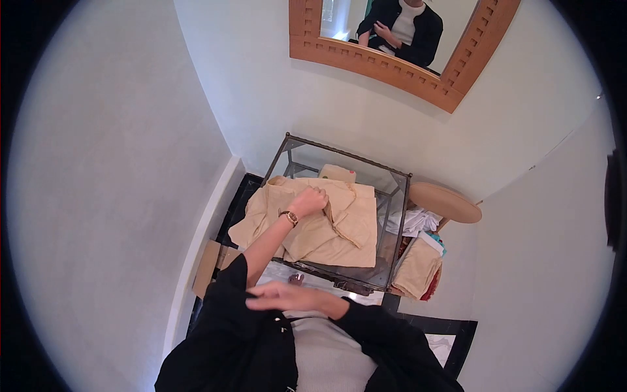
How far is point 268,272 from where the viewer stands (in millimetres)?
1390

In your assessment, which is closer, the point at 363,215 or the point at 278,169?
the point at 363,215

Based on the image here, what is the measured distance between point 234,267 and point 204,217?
0.988 metres

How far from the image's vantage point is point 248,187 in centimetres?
166.3

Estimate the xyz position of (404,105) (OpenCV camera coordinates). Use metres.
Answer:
(0.308, -0.317, 0.578)

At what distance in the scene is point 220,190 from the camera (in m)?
1.245

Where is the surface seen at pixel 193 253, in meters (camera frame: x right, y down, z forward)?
(-0.758, 0.343, 1.082)

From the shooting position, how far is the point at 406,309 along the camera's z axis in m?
1.339

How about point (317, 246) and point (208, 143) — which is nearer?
point (317, 246)

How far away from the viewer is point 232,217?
1513 millimetres

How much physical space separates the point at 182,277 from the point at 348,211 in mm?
1118

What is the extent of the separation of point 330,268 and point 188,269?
0.933m

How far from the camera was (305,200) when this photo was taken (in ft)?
1.697

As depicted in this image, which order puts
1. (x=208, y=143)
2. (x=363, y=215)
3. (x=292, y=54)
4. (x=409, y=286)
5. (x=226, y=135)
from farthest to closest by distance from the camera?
(x=226, y=135)
(x=208, y=143)
(x=409, y=286)
(x=363, y=215)
(x=292, y=54)

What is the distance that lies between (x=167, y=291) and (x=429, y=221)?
1.621 metres

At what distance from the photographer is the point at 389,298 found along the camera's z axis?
1.358 metres

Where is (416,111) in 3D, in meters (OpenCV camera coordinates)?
(0.356, -0.304, 0.581)

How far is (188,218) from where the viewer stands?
3.300 feet

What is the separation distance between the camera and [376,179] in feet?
3.379

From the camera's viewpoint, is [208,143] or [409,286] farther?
[208,143]

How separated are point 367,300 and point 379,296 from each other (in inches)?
4.51

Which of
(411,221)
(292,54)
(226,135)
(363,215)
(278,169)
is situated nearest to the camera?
(292,54)

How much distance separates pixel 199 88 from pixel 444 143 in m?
1.119
